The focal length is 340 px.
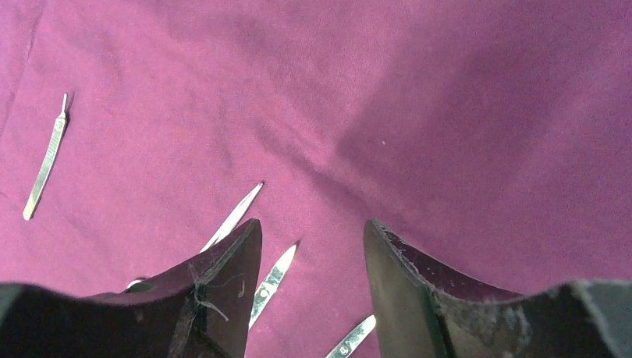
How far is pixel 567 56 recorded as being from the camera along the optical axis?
0.174 m

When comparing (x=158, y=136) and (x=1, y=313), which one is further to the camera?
(x=158, y=136)

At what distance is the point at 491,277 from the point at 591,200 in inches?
2.62

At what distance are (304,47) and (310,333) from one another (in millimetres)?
192

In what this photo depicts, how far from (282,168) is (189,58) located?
10.0cm

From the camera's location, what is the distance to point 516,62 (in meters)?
0.180

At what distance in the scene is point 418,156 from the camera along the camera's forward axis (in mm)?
200

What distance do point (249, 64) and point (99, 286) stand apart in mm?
227

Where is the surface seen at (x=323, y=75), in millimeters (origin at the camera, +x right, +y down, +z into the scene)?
(5, -64, 208)

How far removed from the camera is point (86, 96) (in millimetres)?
257

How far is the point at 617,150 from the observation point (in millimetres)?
173

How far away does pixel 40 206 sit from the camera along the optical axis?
0.286 meters

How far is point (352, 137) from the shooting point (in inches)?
8.21

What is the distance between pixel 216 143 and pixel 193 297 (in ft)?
0.583

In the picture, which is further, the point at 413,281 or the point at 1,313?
the point at 413,281

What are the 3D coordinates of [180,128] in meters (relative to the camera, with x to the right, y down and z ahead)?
(-0.096, -0.036, 0.239)

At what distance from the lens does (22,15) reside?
262 millimetres

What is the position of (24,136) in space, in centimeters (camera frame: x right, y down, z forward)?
(-24.6, -3.5, 28.0)

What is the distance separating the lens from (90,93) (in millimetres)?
256

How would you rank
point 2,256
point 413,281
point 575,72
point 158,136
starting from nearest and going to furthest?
point 413,281 → point 575,72 → point 158,136 → point 2,256

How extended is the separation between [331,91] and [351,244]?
97 mm

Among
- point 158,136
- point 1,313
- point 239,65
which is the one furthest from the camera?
point 158,136

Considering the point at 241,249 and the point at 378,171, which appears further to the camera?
the point at 378,171
